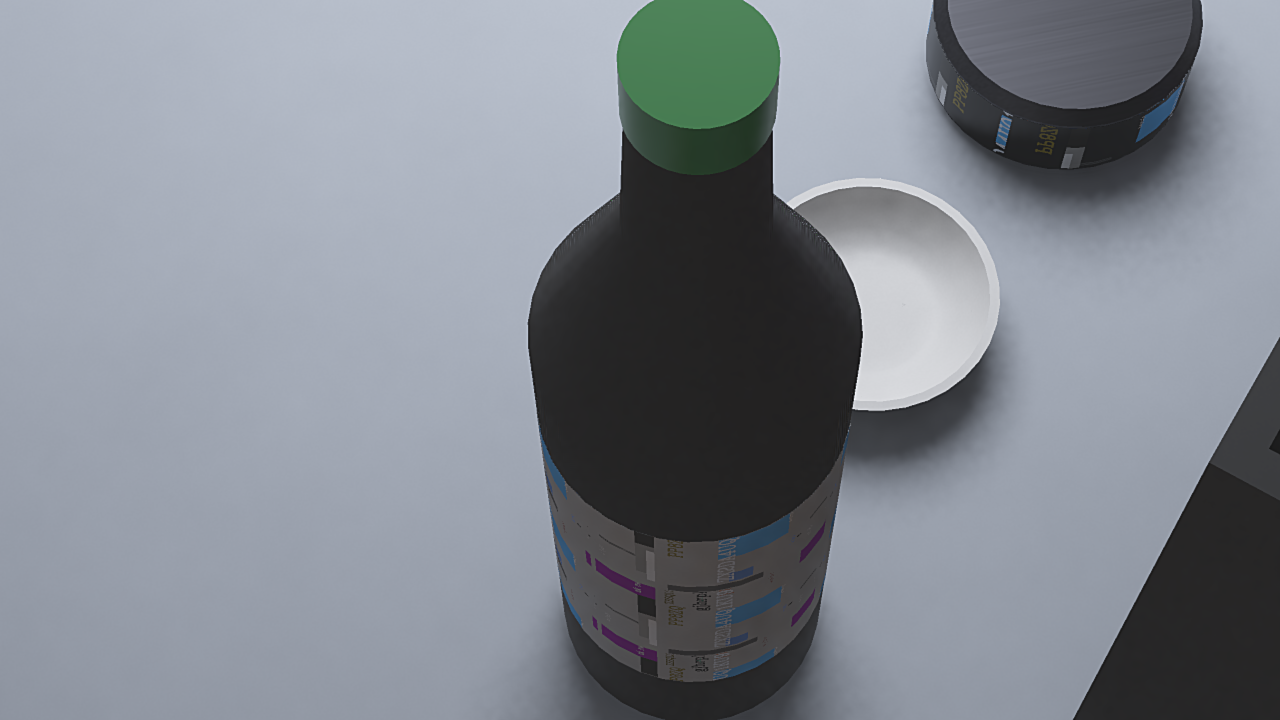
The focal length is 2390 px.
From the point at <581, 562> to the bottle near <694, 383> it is 12 cm.
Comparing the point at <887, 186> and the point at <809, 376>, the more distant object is the point at <887, 186>.
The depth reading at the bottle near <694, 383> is 51 cm.
